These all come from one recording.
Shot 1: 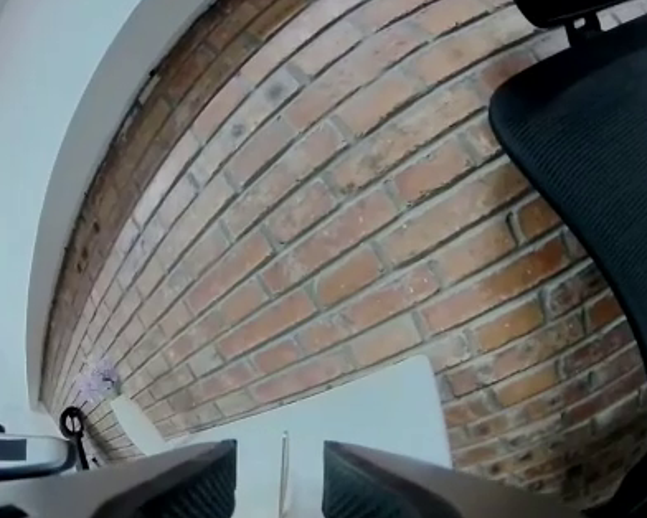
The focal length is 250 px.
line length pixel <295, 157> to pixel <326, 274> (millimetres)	185
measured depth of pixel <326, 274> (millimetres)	393
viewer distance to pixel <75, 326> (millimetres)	647
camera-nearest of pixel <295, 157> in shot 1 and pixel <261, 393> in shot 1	pixel <295, 157> in shot 1
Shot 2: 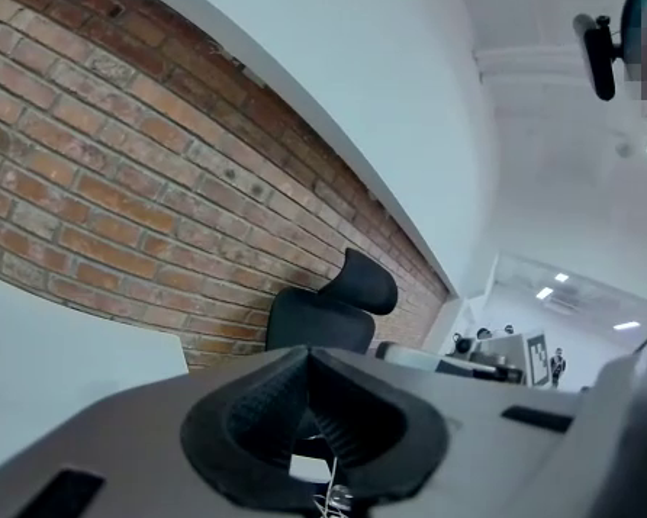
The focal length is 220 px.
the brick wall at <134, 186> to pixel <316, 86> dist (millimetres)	473
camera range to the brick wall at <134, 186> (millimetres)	358
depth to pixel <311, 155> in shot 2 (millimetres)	633
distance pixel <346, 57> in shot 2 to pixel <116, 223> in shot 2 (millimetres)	690
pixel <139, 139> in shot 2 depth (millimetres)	332
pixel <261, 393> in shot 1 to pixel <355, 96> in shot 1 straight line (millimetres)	553
